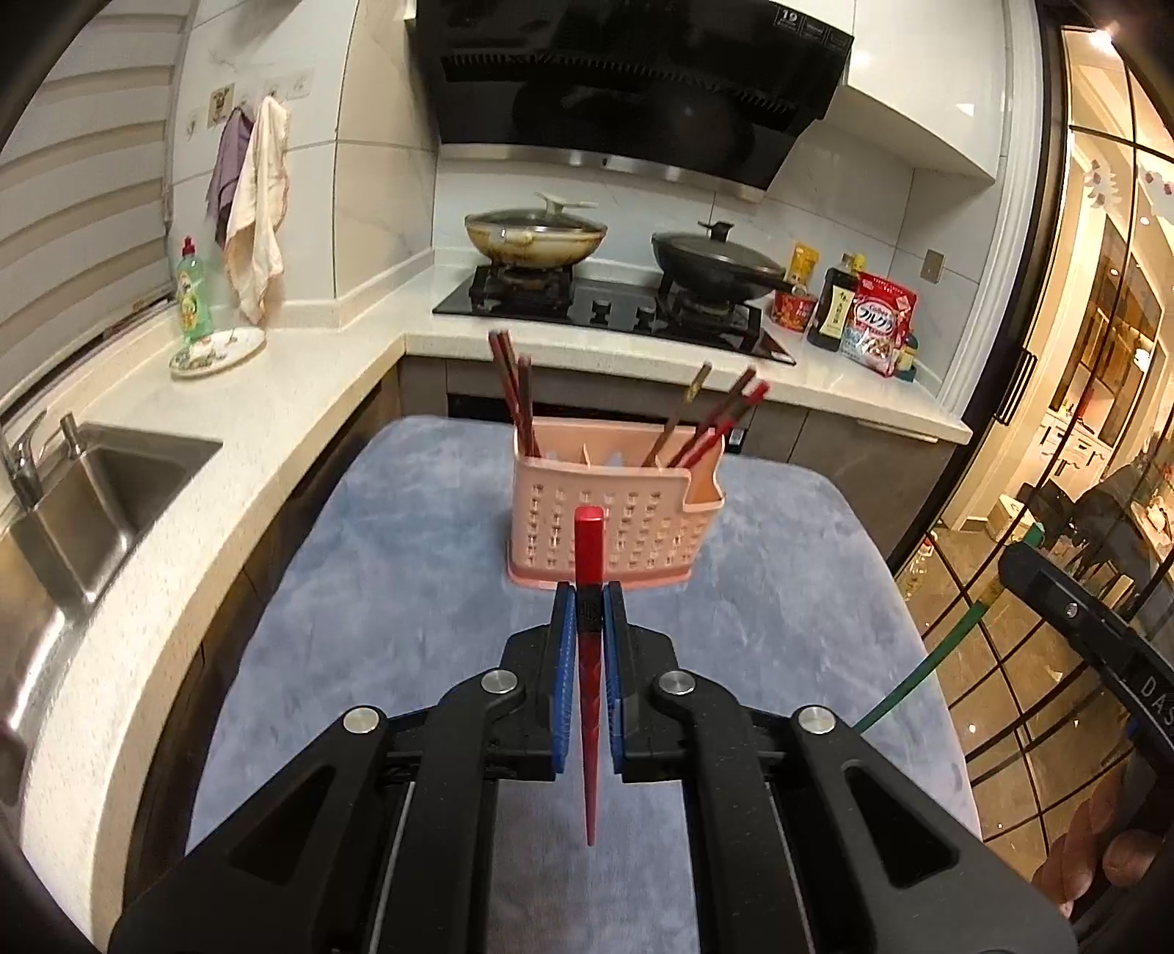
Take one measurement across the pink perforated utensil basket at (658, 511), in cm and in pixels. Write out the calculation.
Actual span ~ 17.9 cm
Edge pixels: (513, 500), (717, 513)
Apparent span = sqrt((717 - 513)**2 + (513 - 500)**2) = 204 px
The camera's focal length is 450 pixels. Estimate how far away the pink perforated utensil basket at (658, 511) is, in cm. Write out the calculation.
Depth = focal length * actual span / apparent span = 450 * 17.9 / 204 = 39.5 cm
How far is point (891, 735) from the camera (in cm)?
31.2
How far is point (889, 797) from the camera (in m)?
0.042
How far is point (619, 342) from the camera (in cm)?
80.1
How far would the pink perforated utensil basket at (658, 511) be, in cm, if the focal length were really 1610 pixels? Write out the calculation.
Depth = focal length * actual span / apparent span = 1610 * 17.9 / 204 = 141.3 cm
